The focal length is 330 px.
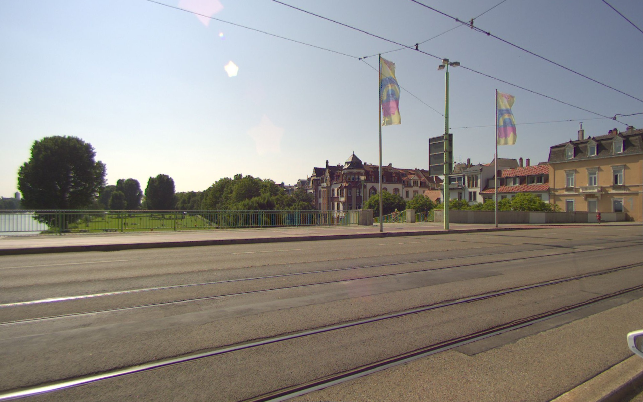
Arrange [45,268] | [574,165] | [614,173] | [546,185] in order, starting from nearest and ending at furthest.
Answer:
[45,268] < [614,173] < [574,165] < [546,185]

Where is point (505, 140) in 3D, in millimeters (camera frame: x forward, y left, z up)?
(24417, -13447, 4456)

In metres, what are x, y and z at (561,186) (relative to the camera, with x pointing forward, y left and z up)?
(48.05, -34.60, 2.33)

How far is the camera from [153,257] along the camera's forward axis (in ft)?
30.6

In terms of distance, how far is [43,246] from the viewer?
1093 centimetres

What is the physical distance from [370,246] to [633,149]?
1827 inches

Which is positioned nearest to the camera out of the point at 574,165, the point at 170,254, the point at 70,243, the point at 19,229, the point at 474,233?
the point at 170,254

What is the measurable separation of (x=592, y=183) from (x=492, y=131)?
30.1m

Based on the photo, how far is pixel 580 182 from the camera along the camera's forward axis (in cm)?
4586

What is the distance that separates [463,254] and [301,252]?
488cm

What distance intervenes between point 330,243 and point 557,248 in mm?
7984

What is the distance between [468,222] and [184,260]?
911 inches

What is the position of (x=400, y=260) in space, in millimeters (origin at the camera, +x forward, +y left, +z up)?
(8360, -1935, -1395)

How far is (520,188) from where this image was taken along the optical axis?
175 feet

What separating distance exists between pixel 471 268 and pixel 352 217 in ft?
61.7

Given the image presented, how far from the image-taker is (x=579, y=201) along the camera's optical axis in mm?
45920

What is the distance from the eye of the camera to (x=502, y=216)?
31.7m

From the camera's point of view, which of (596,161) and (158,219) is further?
(596,161)

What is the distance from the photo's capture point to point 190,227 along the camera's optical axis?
17.9 metres

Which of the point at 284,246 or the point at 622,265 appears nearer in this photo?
the point at 622,265

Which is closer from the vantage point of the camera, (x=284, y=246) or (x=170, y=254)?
(x=170, y=254)

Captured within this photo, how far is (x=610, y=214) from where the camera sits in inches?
1599

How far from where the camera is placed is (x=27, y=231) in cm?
1482
